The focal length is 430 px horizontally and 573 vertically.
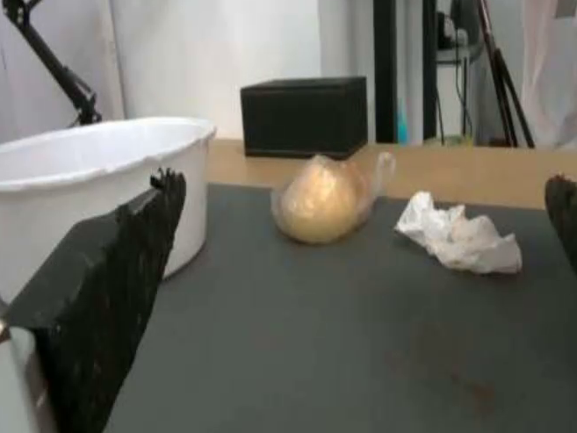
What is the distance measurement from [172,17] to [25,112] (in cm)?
55.4

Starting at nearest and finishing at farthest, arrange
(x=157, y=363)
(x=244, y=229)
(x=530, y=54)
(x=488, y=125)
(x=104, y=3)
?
(x=530, y=54), (x=157, y=363), (x=244, y=229), (x=104, y=3), (x=488, y=125)

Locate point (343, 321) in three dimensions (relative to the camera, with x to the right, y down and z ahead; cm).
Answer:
(4.2, 5.9, 32.1)

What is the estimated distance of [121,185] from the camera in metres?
0.350

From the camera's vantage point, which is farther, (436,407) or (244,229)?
(244,229)

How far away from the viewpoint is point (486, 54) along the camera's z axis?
2.424m

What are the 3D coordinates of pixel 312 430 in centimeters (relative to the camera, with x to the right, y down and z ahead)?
(1.4, 8.8, 24.0)

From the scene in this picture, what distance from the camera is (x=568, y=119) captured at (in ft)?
0.588

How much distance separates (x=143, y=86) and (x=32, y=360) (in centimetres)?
106.7

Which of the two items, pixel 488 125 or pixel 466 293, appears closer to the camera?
pixel 466 293

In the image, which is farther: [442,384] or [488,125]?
[488,125]

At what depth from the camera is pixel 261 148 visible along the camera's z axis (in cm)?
77.8

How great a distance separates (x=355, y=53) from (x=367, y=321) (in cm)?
73.2

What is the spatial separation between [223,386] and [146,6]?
89.3 centimetres

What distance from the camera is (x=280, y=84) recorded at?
2.536 ft

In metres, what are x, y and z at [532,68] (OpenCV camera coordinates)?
(0.137, -0.062, 0.225)

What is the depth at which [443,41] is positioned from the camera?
189.6cm

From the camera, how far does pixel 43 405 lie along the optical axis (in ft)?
0.239

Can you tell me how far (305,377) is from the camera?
27.7 centimetres

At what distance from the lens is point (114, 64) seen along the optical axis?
1.046 metres

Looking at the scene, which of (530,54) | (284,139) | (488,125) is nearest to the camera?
(530,54)

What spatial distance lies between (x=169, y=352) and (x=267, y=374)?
0.260 feet

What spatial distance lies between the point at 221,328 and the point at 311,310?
69 millimetres
